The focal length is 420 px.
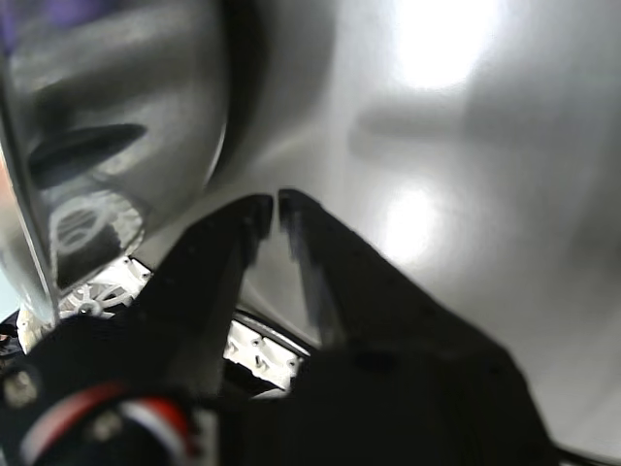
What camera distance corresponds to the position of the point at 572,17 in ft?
0.249

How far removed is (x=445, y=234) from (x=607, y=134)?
71 mm

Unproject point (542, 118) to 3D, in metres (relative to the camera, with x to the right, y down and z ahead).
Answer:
(0.069, -0.033, 0.099)

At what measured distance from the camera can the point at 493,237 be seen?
12.9 cm

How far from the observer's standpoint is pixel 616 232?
3.82 inches

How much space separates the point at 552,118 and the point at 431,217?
58 millimetres

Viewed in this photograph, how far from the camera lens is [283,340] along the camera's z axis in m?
0.229

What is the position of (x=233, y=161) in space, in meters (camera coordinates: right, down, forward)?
(-0.030, -0.033, 0.186)

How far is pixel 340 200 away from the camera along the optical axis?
16.2 cm

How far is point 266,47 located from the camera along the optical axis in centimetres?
14.3

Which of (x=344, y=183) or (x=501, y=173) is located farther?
(x=344, y=183)

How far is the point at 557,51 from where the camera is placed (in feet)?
0.279

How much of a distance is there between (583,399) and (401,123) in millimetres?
137

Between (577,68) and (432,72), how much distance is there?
4.7cm

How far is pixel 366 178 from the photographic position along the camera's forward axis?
0.490 feet

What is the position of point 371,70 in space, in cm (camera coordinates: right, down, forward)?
(2.3, -5.3, 12.5)

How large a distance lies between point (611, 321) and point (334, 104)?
0.422 feet

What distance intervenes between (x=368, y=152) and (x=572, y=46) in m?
0.083

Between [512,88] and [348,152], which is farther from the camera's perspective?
[348,152]

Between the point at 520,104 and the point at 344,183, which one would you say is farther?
the point at 344,183

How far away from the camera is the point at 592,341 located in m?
0.118
